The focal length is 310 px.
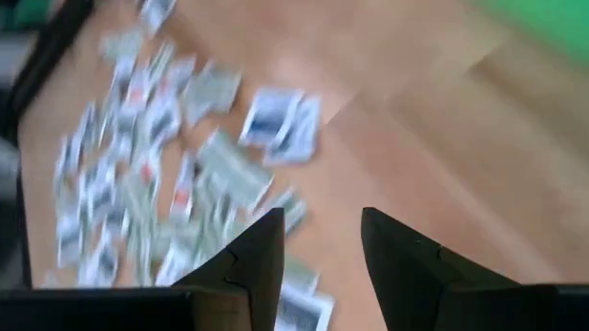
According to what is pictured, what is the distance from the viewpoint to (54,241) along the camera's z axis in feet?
1.365

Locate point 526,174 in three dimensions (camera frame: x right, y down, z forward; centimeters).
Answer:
(13.0, 0.5, 17.0)

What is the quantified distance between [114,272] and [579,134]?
1.350ft

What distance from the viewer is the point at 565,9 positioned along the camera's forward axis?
171 millimetres

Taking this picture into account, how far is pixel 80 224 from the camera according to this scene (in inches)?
15.26

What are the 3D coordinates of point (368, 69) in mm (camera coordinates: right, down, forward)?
(56, -73, 232)

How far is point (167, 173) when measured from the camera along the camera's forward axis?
0.325 metres

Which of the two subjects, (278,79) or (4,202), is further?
(4,202)

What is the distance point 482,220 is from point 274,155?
15.4 cm

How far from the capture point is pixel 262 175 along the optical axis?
0.258 metres

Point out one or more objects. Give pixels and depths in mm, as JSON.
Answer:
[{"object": "packets", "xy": [301, 275], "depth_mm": 224}]

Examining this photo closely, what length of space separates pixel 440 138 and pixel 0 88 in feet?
2.540

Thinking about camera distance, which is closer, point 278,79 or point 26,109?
point 278,79

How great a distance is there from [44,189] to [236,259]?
539 millimetres

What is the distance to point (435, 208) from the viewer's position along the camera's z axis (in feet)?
0.623

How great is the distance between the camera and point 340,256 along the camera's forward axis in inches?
8.41

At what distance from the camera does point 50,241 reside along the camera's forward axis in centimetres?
42.2

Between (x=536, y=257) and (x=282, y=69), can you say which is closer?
(x=536, y=257)
